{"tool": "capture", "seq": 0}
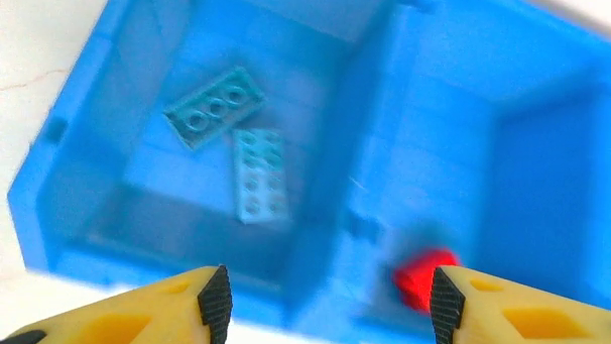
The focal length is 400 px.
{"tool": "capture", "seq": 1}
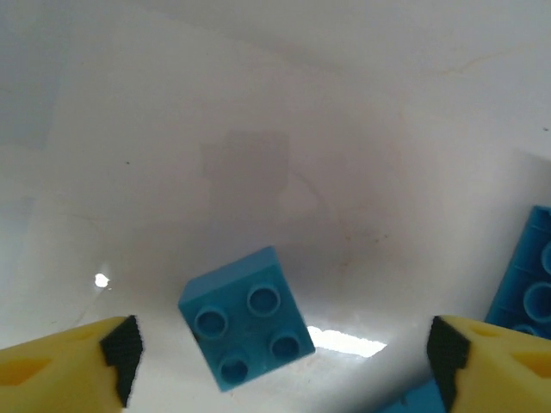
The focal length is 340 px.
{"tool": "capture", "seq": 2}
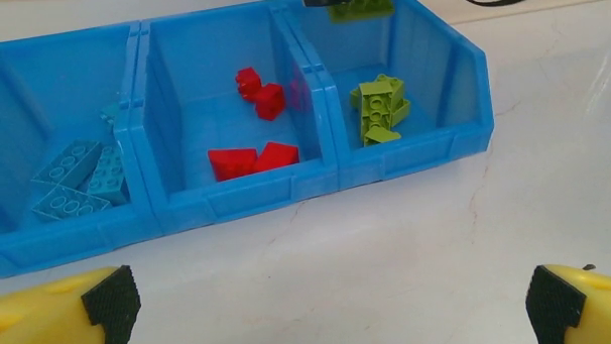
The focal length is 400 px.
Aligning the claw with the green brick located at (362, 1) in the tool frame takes 1.0 in right and 1.4 in up.
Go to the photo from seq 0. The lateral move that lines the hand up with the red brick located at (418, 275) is 2.6 in right.
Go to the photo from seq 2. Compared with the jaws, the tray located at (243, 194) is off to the left.
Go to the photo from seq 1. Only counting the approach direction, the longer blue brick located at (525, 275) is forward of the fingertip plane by 1.1 in.
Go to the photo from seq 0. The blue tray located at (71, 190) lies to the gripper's left.
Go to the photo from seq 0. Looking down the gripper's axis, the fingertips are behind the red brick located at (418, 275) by 5.6 in.
